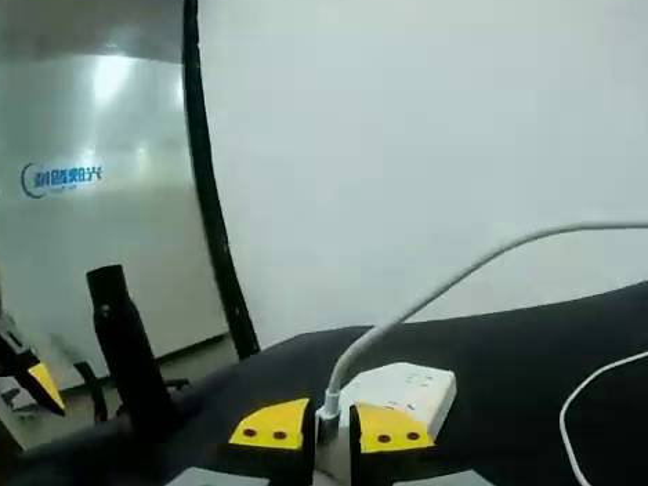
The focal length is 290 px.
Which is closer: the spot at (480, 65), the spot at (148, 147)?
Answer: spot at (480, 65)
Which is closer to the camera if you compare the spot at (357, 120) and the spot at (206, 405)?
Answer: spot at (206, 405)
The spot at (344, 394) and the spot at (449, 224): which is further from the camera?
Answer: spot at (449, 224)
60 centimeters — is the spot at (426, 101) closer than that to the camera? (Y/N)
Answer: Y
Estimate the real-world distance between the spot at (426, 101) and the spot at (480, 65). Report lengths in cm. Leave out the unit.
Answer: 11.7
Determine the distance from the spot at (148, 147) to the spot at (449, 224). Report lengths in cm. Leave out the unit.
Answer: 79.9
